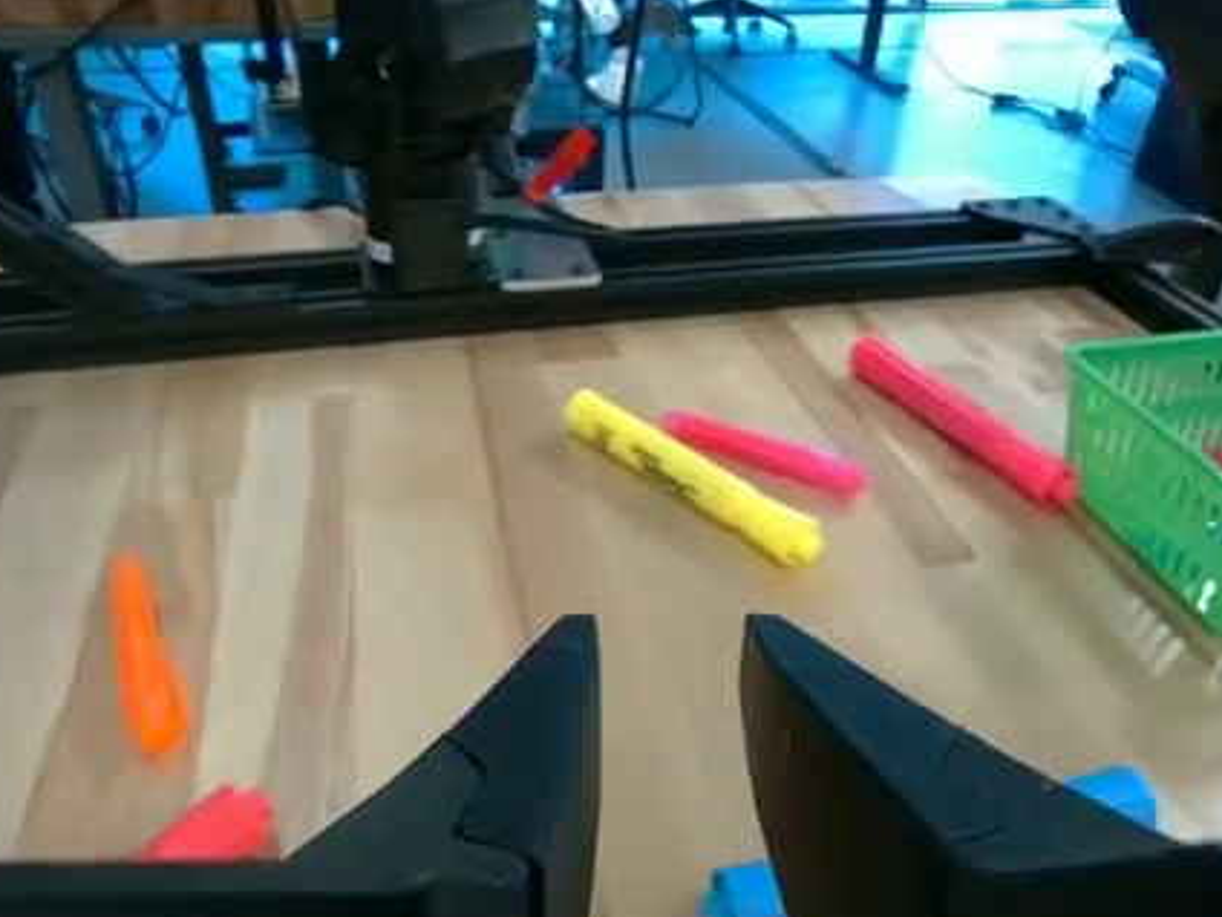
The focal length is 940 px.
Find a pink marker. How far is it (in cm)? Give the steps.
Position in the image: (791, 462)
Opposite edges: (663, 420), (863, 484)
Span in the image = sqrt((863 - 663)**2 + (484 - 420)**2) = 210 px
True span ~ 8.6 cm
Distance = focal length * true span / span in the image = 940 * 8.6 / 210 = 38.5 cm
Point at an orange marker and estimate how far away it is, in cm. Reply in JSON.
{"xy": [157, 713], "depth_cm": 27.0}
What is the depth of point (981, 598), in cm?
32.1
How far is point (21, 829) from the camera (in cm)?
24.4
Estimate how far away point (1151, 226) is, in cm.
49.9
